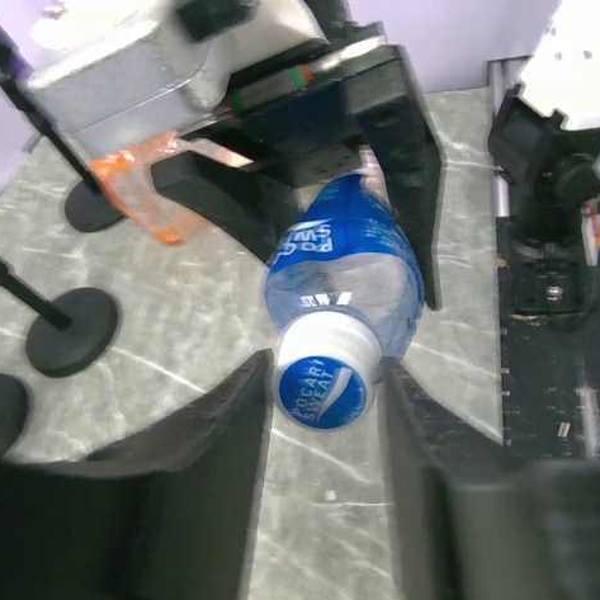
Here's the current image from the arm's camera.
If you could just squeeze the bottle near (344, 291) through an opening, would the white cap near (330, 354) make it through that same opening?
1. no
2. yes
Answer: 2. yes
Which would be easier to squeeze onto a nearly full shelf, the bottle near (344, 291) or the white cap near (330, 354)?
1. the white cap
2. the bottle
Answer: 1. the white cap
